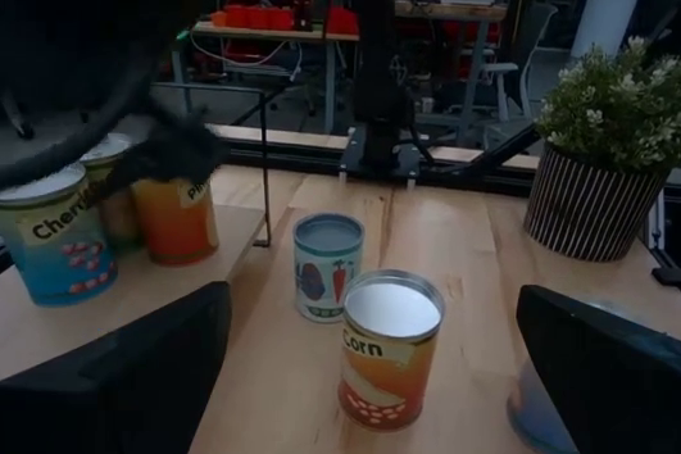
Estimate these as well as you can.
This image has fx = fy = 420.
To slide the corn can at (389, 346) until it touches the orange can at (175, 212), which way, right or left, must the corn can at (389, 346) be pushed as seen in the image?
left
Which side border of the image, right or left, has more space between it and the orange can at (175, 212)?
right
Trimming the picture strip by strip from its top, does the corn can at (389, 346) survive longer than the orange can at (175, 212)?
yes
